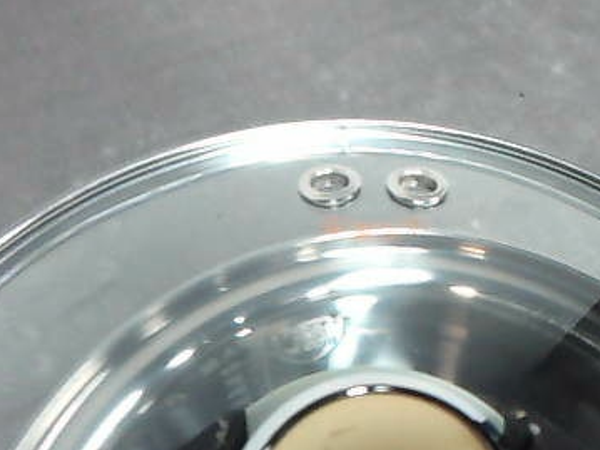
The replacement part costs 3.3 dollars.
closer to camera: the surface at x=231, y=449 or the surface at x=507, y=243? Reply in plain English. The surface at x=231, y=449 is closer.
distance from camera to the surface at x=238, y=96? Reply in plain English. Depth: 53 centimetres.
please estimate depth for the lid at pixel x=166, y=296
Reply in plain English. Somewhere near 17 centimetres.
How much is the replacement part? The replacement part costs 3.3 dollars.
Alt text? Glass lid on a grey surface
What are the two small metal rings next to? They are side by side, next to the shiny rim of the lid.
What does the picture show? A shiny, round glass lid with a metal rim and two small metal-ringed holes sits on a grey surface, with a round tan piece at the bottom edge of the view.
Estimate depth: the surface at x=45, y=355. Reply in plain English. I'd say 16 centimetres.
